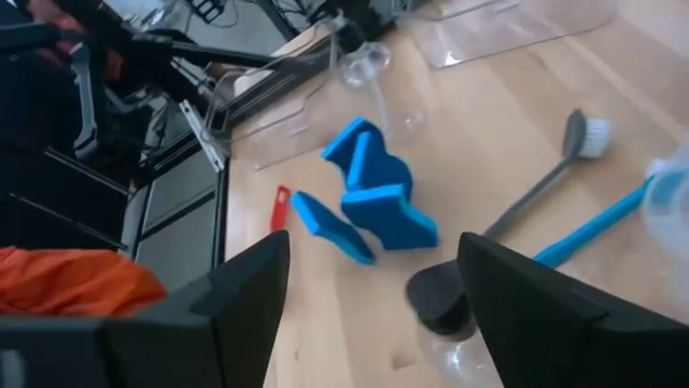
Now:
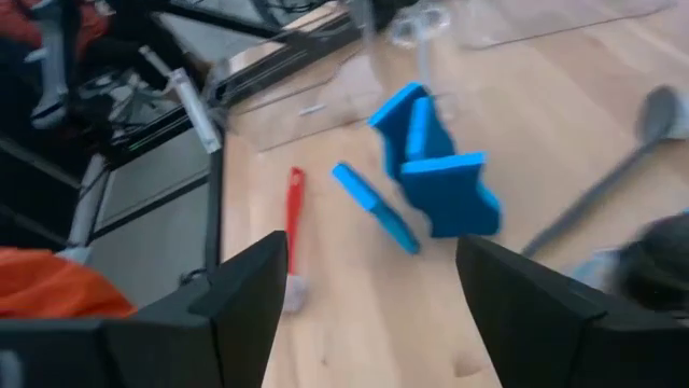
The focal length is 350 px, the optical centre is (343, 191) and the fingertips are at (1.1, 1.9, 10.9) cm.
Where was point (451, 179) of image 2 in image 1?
[380, 206]
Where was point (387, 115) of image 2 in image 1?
[335, 149]
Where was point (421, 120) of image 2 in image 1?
[360, 153]
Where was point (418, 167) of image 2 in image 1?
[352, 197]
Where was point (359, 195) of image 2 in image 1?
[307, 221]
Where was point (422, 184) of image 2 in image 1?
[359, 210]
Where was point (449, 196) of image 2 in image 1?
[386, 219]
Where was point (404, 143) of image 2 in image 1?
[348, 174]
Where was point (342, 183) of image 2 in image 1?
[297, 210]
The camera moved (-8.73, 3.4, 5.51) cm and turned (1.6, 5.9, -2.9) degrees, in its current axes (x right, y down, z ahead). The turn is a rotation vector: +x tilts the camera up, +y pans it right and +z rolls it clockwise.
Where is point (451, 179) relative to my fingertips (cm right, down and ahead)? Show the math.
In image 1: (380, 206)
Lens distortion: small
Corrected for the turn = (380, 206) rotated by (-1.6, -5.9, 2.9) degrees = (343, 217)
Disparity in x = 343 - 451 = -108 px
Pixels from centre = 343 - 343 = 0 px
Depth = (focal length * move right - pixels from centre * move ahead) / disparity = (350 * (-8.73) - 0 * 5.51) / (-108) = (-3055.5 - 0) / (-108) = -3055.5 / (-108) = 28.3 cm
Right of the camera = (x - centre x) * depth / focal length = (451 - 343) * 28.3 / 350 = 8.7 cm
Down from the camera = (y - centre y) * depth / focal length = (179 - 191) * 28.3 / 350 = -1.0 cm
From the fingertips = (right, down, depth) - fingertips = (8.7, -1.0, 28.3) - (1.1, 1.9, 10.9) = (7.6, -2.9, 17.4) cm
Is that point where the fingertips would close? no
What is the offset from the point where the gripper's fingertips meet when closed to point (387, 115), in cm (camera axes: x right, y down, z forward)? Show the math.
In image 1: (335, 149)
Lens distortion: small
Corrected for the turn = (335, 149) rotated by (-1.6, -5.9, 2.9) degrees = (301, 157)
Disparity in x = 301 - 387 = -86 px
Pixels from centre = 301 - 343 = -42 px
Depth = (focal length * move right - pixels from centre * move ahead) / disparity = (350 * (-8.73) - (-42) * 5.51) / (-86) = (-3055.5 - (-231.42)) / (-86) = -2824.08 / (-86) = 32.8 cm
Right of the camera = (x - centre x) * depth / focal length = (387 - 343) * 32.8 / 350 = 4.1 cm
Down from the camera = (y - centre y) * depth / focal length = (115 - 191) * 32.8 / 350 = -7.1 cm
From the fingertips = (right, down, depth) - fingertips = (4.1, -7.1, 32.8) - (1.1, 1.9, 10.9) = (3.0, -9.0, 21.9) cm
Is that point where the fingertips would close? no
